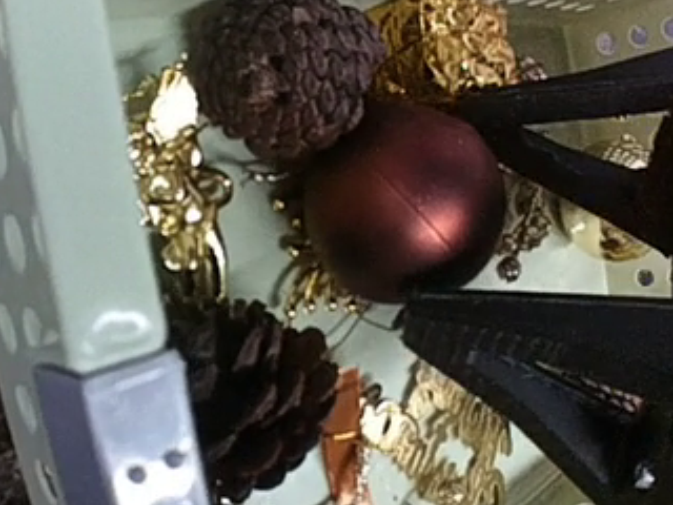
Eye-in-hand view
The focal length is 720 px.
- depth of pixel column 274, row 194: 0.18 metres
- pixel column 533, row 283 z-depth: 0.27 metres
- range to pixel column 648, row 95: 0.18 metres
